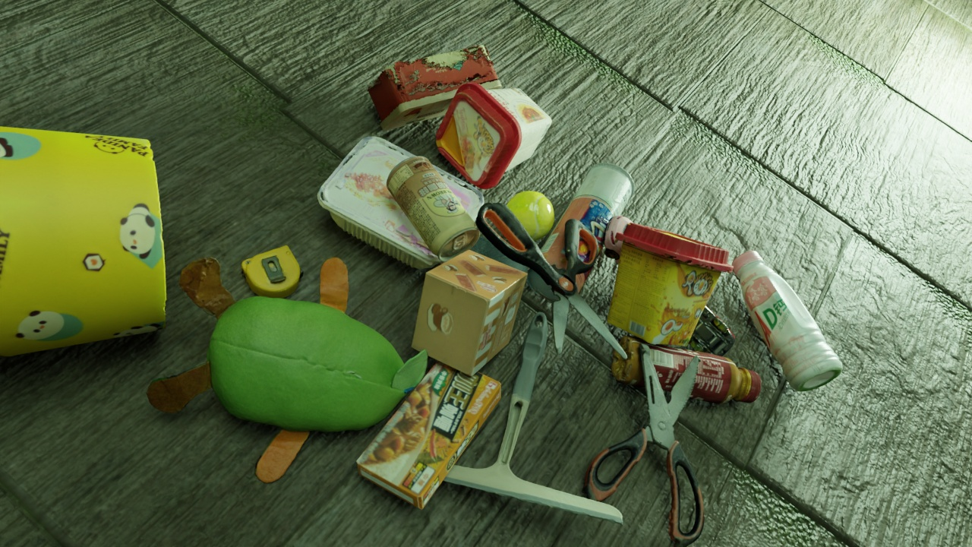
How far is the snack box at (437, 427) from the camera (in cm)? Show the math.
Edge pixels: (483, 374), (396, 495)
Real span across the view ≈ 14.9 cm
Span in pixels = √((483 − 396)² + (495 − 374)²) = 149 px
Focal length ≈ 700 px
Depth = focal length × real span / span in pixels = 700 × 14.9 / 149 = 70.0 cm
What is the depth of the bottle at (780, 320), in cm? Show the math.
Edge pixels: (743, 253), (822, 385)
Real span across the view ≈ 20.4 cm
Span in pixels = √((822 − 743)² + (385 − 253)²) = 154 px
Depth = focal length × real span / span in pixels = 700 × 20.4 / 154 = 92.7 cm
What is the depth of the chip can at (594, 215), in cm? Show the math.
Edge pixels: (620, 167), (557, 268)
Real span across the view ≈ 15.4 cm
Span in pixels = √((620 − 557)² + (268 − 167)²) = 119 px
Depth = focal length × real span / span in pixels = 700 × 15.4 / 119 = 90.6 cm
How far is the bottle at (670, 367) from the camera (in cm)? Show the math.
Edge pixels: (613, 356), (761, 388)
Real span across the view ≈ 18.1 cm
Span in pixels = √((761 − 613)² + (388 − 356)²) = 151 px
Depth = focal length × real span / span in pixels = 700 × 18.1 / 151 = 83.9 cm
